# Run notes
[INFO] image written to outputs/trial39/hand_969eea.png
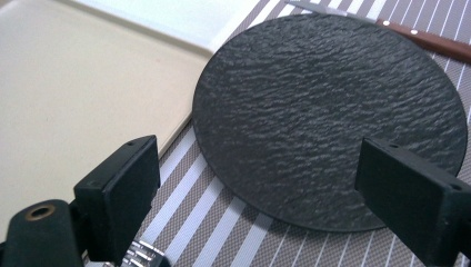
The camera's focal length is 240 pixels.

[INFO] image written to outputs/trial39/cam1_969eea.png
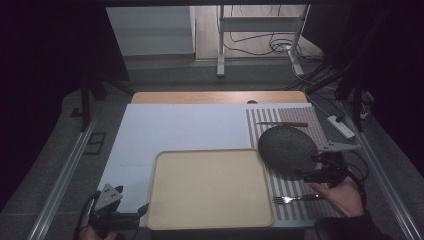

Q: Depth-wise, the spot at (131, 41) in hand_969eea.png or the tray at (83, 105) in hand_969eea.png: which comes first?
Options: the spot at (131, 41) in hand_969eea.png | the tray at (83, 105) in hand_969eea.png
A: the tray at (83, 105) in hand_969eea.png
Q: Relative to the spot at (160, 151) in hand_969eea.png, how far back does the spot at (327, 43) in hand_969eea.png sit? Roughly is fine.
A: 3 cm
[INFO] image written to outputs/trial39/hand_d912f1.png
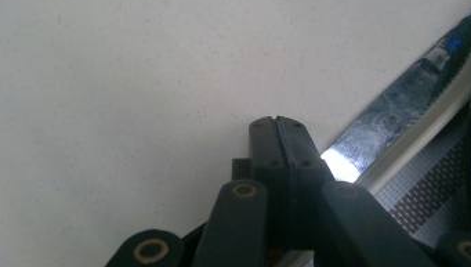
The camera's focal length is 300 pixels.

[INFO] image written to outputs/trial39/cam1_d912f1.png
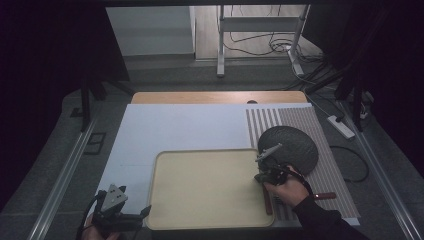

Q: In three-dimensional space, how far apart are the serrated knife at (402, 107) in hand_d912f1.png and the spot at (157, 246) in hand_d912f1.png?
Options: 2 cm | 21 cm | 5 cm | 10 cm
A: 10 cm
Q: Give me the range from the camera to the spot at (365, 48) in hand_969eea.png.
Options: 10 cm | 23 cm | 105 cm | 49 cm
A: 23 cm
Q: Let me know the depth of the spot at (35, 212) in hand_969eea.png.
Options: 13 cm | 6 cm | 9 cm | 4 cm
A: 6 cm
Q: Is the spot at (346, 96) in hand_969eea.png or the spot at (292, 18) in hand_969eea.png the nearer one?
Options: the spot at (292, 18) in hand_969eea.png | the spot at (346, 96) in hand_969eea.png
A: the spot at (346, 96) in hand_969eea.png
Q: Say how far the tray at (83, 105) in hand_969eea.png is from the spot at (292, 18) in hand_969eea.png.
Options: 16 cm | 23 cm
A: 23 cm
